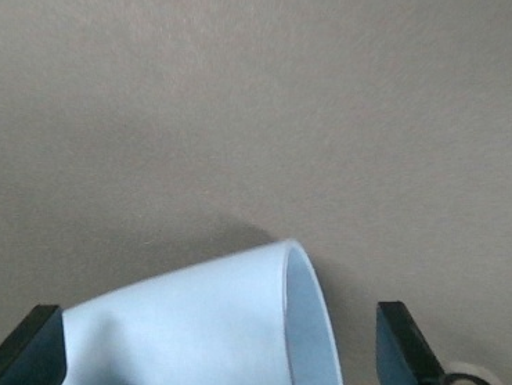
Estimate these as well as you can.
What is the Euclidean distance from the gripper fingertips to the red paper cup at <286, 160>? Not in the image
Where in the image do you see the cup, and how far from the camera (in inches)? <183, 371>, 5.6 inches
